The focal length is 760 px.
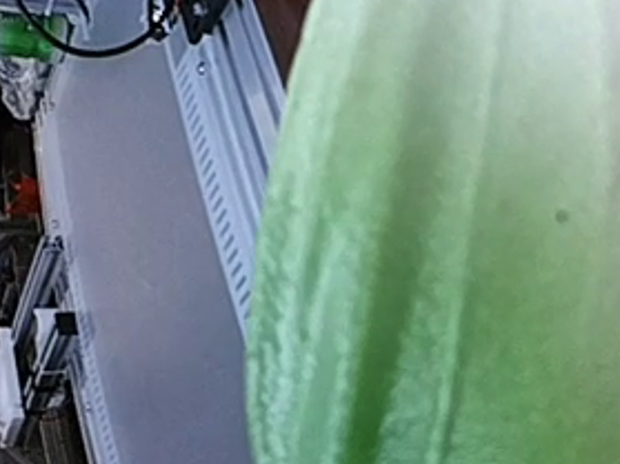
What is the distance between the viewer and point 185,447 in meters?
0.609

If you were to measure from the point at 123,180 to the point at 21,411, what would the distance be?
557 millimetres

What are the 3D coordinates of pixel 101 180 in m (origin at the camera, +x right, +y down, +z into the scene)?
(-0.223, -0.053, 0.785)

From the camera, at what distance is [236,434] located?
1.752 ft

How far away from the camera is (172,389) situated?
2.066 ft

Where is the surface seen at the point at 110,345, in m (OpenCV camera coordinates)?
(-0.209, 0.117, 0.763)

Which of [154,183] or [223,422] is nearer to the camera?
[223,422]

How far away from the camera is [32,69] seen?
3.486 feet

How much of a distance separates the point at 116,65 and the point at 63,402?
1.762ft

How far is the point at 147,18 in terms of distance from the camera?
2.240 feet

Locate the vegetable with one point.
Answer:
[558, 238]

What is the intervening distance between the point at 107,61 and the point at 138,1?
10.0 centimetres

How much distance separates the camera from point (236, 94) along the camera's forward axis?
533mm

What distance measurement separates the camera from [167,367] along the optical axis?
63.6 centimetres

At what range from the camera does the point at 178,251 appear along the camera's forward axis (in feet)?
2.006

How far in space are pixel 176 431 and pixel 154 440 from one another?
5.7 centimetres

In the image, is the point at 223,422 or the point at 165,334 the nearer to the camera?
the point at 223,422
